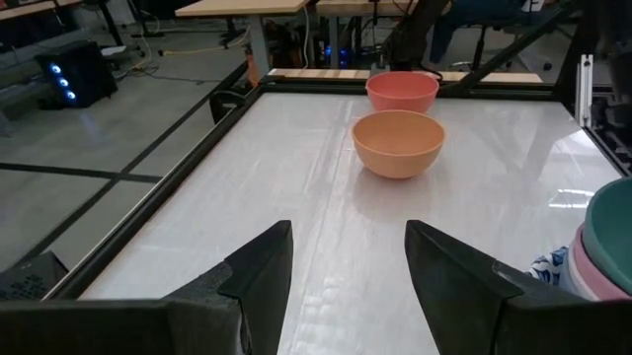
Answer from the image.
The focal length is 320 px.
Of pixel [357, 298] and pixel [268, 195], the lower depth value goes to pixel [357, 298].
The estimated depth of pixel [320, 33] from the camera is 2310 millimeters.
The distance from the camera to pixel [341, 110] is 742 millimeters.
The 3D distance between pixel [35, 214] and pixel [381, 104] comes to 2046 millimeters.
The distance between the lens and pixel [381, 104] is 654 millimeters.
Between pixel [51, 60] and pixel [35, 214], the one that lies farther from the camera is pixel [51, 60].
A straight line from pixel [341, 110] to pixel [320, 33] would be 1812 millimeters long.
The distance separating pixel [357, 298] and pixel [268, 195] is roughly 233 millimeters.
